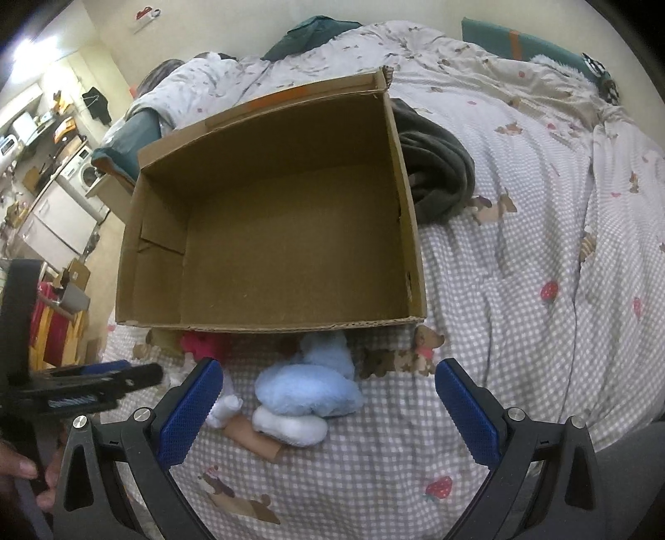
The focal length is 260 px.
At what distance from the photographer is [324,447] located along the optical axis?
164 millimetres

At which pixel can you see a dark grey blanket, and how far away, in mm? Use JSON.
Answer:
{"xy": [437, 165], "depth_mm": 233}

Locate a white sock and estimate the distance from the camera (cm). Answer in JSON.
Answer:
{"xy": [290, 430], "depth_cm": 14.8}

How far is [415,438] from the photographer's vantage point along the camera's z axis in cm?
15.6

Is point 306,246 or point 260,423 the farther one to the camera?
point 306,246

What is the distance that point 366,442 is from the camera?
0.527ft

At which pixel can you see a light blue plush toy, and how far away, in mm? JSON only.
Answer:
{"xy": [307, 386], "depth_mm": 153}

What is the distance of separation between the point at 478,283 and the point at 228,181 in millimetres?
308

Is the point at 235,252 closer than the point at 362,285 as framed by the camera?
No

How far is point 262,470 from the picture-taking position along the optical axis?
0.539 feet

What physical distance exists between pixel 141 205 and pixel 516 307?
0.408 m

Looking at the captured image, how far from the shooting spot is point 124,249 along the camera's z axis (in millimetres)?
207

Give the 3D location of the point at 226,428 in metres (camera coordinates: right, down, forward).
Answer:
(-0.087, 0.118, 0.179)

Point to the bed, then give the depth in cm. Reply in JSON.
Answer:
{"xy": [519, 258], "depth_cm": 21.5}

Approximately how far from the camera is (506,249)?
0.225m

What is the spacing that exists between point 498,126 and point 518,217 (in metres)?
0.235

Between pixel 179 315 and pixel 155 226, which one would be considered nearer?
pixel 155 226

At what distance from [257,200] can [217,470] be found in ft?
0.969

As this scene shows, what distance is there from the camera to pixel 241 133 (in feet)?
0.666

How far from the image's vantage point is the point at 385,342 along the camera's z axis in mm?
215

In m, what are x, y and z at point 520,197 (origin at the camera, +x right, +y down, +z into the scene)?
(0.234, -0.111, 0.235)

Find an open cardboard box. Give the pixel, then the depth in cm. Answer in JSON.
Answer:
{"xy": [290, 232], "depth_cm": 27.1}
